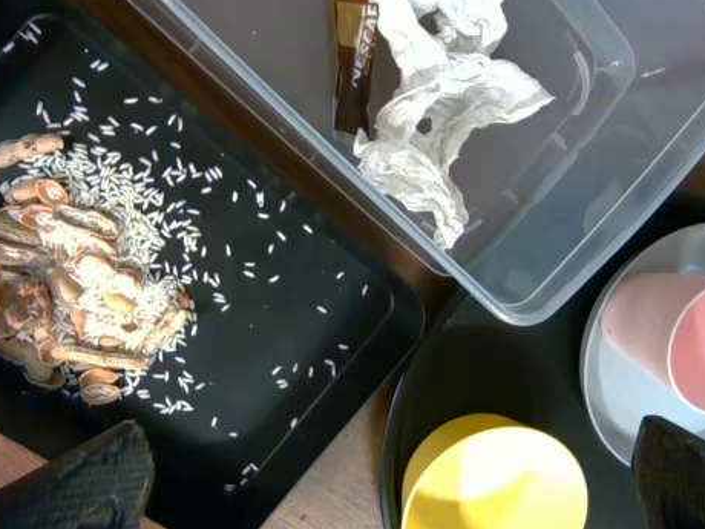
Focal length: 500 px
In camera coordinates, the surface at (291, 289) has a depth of 12.1 in.
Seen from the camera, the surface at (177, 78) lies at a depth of 11.1 in.
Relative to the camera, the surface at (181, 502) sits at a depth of 11.7 in.
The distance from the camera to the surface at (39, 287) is 11.1 in.
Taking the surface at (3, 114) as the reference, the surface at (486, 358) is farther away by 2.0 in.
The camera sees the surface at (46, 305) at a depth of 11.2 in.
